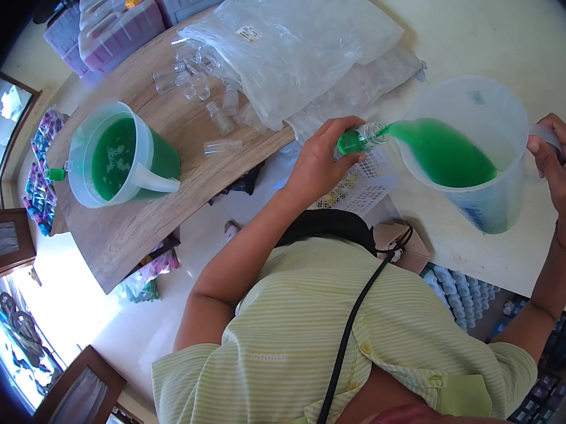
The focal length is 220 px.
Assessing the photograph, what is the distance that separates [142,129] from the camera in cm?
27.6

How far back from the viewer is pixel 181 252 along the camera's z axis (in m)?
1.194

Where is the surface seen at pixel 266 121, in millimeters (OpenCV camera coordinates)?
(-39, -195, 443)

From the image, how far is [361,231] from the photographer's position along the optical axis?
42.5cm

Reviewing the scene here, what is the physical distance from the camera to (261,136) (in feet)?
1.717

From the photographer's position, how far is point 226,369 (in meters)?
0.144

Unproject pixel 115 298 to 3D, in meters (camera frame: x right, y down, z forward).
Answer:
(-0.915, 0.448, 0.843)

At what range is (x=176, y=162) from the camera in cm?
47.3

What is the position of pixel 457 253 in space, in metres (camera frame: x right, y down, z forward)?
(0.937, 0.224, 0.888)

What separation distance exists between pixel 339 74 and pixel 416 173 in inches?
13.21

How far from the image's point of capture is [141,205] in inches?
18.98

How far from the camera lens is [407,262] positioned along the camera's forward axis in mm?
1216

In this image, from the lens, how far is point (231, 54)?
383 mm

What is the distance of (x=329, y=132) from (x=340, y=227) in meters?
0.216
